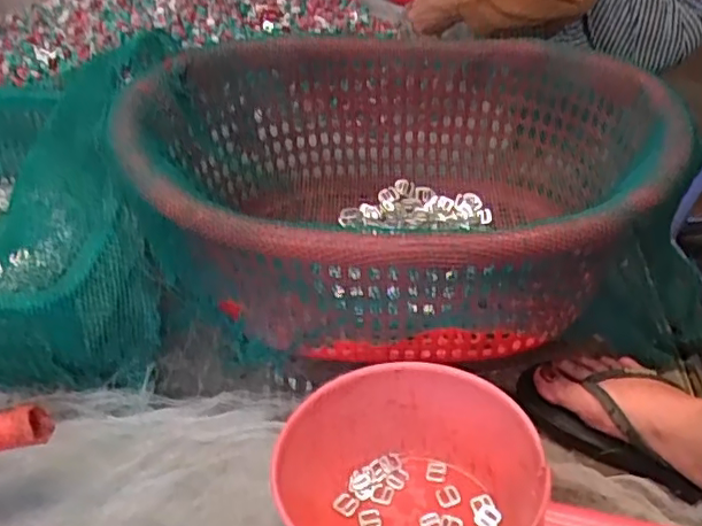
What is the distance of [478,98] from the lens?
82.6 centimetres

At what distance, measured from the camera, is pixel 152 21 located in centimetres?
111.7

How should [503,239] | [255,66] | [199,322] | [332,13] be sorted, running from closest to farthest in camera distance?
[503,239], [199,322], [255,66], [332,13]

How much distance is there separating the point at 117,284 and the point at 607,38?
74.5 cm

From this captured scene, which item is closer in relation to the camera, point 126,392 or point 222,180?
point 126,392

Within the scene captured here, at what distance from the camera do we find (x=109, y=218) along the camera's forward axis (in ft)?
2.15

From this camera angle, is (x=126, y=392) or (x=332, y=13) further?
(x=332, y=13)

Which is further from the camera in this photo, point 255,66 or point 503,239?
point 255,66

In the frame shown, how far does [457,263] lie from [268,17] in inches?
33.81

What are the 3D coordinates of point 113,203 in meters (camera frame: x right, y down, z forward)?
(-0.218, -0.054, 0.648)

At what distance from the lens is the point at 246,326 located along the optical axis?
654mm

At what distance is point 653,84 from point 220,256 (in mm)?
421

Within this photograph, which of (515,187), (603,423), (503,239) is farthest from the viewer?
(515,187)

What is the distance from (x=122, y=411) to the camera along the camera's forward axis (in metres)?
0.61

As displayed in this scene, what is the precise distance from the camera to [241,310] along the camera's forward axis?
0.63m

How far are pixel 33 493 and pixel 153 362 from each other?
5.33 inches

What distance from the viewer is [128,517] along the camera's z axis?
0.55 meters

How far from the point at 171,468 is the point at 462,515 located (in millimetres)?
246

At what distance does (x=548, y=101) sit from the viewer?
806mm

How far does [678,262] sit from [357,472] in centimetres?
36.6

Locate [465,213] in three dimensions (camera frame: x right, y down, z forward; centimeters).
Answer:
(14.4, -6.2, 83.0)

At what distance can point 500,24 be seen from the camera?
3.245ft

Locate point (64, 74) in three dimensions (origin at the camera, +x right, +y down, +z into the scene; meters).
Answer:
(-0.428, -0.285, 1.067)
